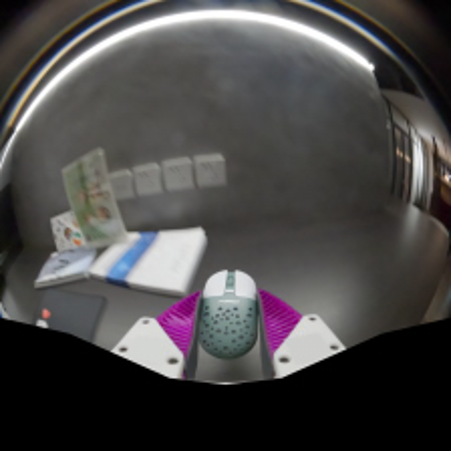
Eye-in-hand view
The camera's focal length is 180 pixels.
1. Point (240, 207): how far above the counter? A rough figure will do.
Its height is 63 millimetres.
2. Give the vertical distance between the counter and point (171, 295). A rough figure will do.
It's 0 millimetres up.
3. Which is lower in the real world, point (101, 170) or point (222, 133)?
Point (101, 170) is lower.
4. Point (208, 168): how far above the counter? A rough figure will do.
It's 203 millimetres up.
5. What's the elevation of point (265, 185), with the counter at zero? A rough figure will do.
It's 130 millimetres up.
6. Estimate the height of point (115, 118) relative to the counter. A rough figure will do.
Its height is 429 millimetres.
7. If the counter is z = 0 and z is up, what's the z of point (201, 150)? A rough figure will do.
It's 260 millimetres up.
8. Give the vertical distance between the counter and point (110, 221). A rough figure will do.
It's 98 millimetres up.
